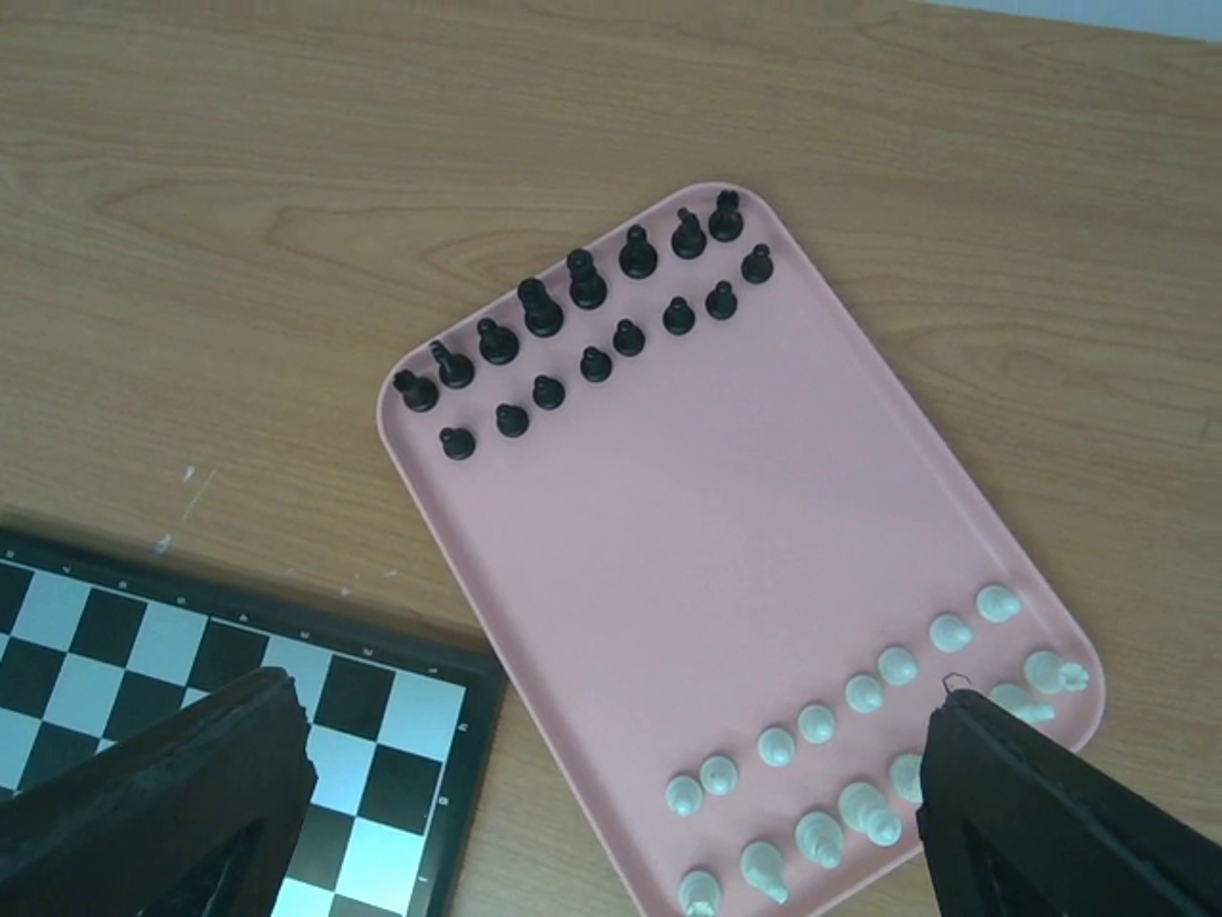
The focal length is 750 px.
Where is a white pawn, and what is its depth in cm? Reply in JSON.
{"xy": [1051, 673], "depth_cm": 31.9}
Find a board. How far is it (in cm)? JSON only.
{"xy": [111, 640], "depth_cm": 35.0}
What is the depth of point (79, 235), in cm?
41.5
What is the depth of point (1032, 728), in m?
0.08
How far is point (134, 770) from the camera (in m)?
0.07
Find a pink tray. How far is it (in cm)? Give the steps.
Location: (701, 543)
Endpoints: (552, 267), (912, 853)
Size in pixels = √((912 - 552)² + (853 - 267)²) = 688 px
Actual size ≈ 31.0 cm
Distance from the camera = focal length · actual size / size in pixels = 750 · 31.0 / 688 = 33.8 cm
